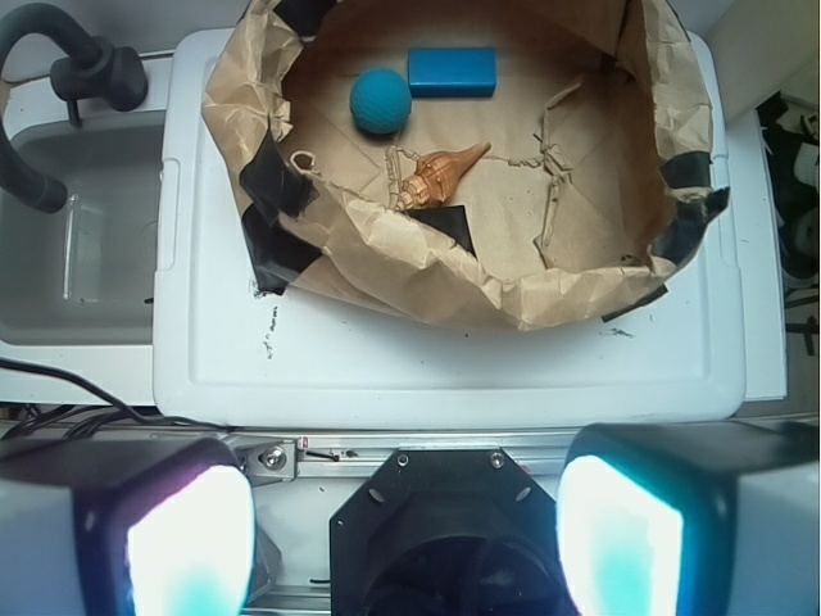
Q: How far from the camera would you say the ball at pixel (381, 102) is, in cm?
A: Estimated at 29.9 centimetres.
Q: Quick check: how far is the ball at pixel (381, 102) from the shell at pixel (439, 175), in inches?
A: It's about 2.6 inches.
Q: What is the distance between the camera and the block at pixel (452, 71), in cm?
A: Roughly 31.7 centimetres from the viewpoint.
